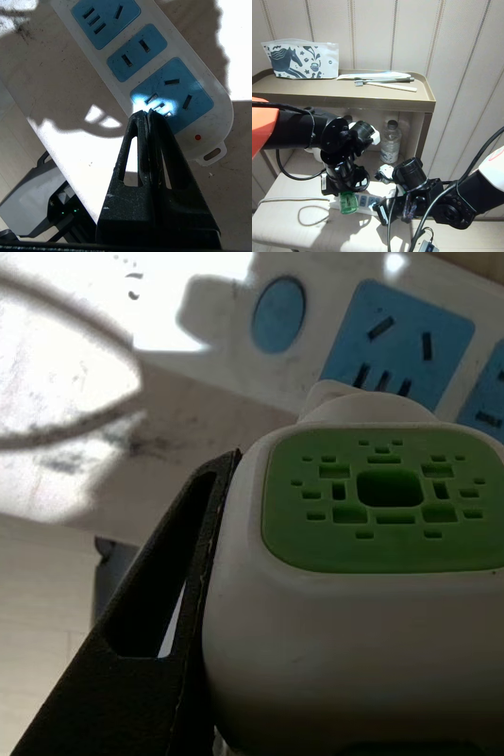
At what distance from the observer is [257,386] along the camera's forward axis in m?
0.17

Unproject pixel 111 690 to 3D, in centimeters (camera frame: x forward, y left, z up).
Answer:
(7.4, 1.6, -2.2)

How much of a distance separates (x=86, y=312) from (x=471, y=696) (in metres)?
0.16

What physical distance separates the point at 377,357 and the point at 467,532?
0.319 feet

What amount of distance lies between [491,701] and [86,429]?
16.8 cm

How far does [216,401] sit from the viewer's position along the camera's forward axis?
20.1cm

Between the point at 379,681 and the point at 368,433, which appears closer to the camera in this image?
the point at 379,681

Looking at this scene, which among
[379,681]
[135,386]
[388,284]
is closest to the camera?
[379,681]

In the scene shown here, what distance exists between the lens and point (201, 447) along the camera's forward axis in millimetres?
209

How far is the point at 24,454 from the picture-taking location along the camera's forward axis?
21.3 cm

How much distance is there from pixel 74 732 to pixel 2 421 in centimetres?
15.9

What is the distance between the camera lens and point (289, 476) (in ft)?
0.29

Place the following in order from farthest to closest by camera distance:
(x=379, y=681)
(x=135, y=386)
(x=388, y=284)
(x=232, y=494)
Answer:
(x=135, y=386) → (x=388, y=284) → (x=232, y=494) → (x=379, y=681)

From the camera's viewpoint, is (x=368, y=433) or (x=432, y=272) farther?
(x=432, y=272)

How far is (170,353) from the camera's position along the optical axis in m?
0.17

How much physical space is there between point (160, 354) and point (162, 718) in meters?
0.12

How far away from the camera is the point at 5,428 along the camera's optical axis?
0.21 metres

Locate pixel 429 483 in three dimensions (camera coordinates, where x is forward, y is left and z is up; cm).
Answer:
(8.4, -2.5, 0.3)

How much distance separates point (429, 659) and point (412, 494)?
0.088 feet

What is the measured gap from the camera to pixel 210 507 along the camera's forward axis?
103mm

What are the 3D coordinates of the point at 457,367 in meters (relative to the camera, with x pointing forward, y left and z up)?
(0.162, -0.056, 0.038)

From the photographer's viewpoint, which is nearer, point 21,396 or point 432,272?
point 432,272

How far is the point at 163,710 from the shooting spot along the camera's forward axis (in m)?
0.07
